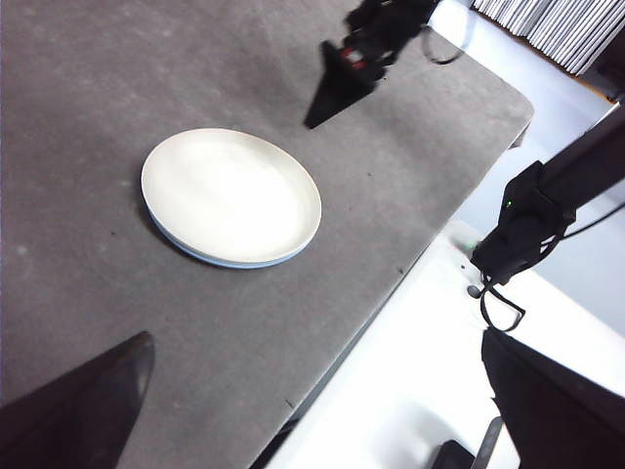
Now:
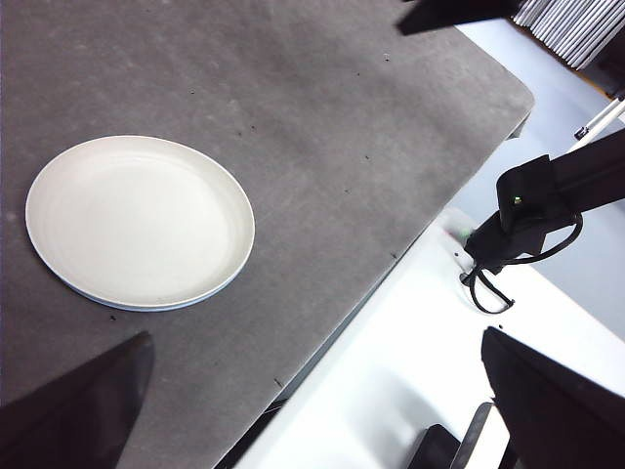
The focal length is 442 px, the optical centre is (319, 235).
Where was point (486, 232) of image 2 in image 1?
[491, 242]
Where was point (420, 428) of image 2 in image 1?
[434, 444]
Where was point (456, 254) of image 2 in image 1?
[463, 267]
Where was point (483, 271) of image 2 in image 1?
[495, 285]
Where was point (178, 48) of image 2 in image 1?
[180, 78]
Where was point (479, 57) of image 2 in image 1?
[476, 70]
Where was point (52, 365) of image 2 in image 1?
hidden
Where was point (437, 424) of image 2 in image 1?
[452, 440]
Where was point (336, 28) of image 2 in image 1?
hidden
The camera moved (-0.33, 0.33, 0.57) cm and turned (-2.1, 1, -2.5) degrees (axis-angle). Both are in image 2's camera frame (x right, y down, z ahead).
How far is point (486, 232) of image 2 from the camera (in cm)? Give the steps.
In image 1: (491, 242)
Lens distortion: small
With the camera's turn undone = (491, 242) rotated by (2.1, -1, 2.5) degrees = (482, 233)
Shift in x = 482 - 486 = -4 px, too small to triangulate
Depth by eye ≈ 57.3 cm
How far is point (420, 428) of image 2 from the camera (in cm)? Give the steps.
In image 1: (434, 444)
Lens distortion: small
With the camera's turn undone = (434, 444) rotated by (2.1, -1, 2.5) degrees = (415, 428)
Shift in x = 415 - 420 = -5 px, too small to triangulate
Depth by eye ≈ 44.7 cm
